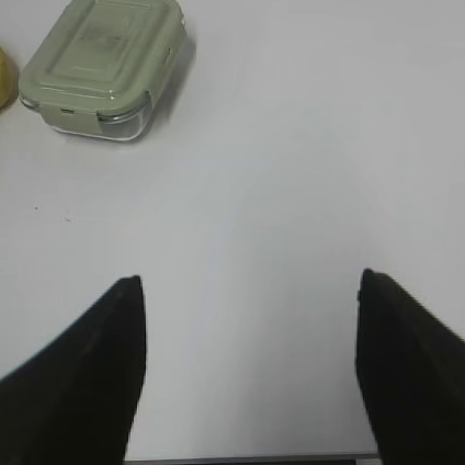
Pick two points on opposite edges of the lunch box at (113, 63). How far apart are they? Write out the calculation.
Real span ≈ 10.4 cm
Endpoints: (51, 31), (164, 90)
Span in the image = √((164 − 51)² + (90 − 31)²) = 127 px
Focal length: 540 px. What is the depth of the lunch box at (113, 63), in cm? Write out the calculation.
Depth = focal length × real span ÷ span in the image = 540 × 10.4 ÷ 127 = 44.2 cm
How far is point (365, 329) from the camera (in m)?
0.113
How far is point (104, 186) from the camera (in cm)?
40.4
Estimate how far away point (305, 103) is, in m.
0.447
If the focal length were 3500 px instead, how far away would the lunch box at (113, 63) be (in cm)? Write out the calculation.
Depth = focal length × real span ÷ span in the image = 3500 × 10.4 ÷ 127 = 286.6 cm
